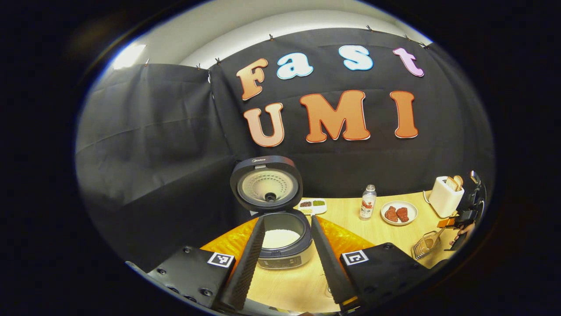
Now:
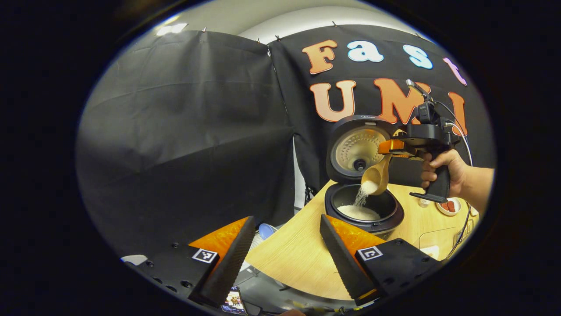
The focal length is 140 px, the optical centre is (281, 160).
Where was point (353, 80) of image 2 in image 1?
[279, 103]
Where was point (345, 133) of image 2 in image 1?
[242, 176]
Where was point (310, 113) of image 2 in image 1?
[248, 138]
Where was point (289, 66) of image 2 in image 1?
[227, 92]
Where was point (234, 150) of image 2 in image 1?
[179, 187]
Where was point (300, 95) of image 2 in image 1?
[237, 121]
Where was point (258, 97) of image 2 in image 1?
[195, 131]
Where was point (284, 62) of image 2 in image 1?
[222, 87]
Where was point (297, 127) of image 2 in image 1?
[238, 154]
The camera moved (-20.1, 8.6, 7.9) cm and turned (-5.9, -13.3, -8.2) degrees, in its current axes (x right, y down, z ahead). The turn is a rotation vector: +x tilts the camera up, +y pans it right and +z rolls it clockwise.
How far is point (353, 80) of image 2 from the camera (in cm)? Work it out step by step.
Same point in image 1: (279, 103)
Lens distortion: too large to triangulate
Depth by eye ≈ 63.9 cm
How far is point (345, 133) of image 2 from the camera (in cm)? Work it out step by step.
Same point in image 1: (242, 176)
Lens distortion: too large to triangulate
Depth by eye ≈ 35.2 cm
